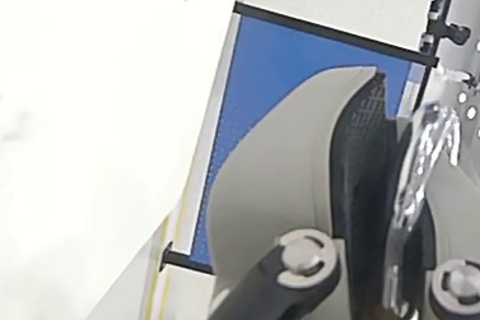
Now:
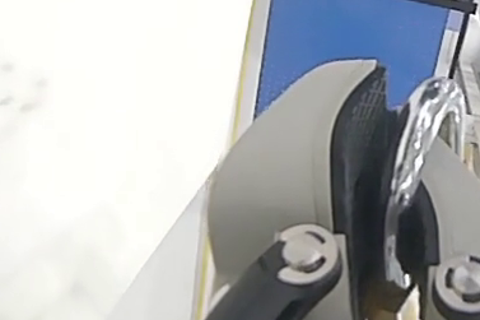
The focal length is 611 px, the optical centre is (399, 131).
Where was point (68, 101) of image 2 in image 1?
[47, 134]
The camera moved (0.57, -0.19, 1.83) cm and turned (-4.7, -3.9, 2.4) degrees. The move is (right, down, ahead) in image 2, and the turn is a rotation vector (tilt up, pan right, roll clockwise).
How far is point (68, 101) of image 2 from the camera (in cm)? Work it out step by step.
Match in image 1: (47, 134)
Lens distortion: too large to triangulate
Depth ≈ 29.3 cm
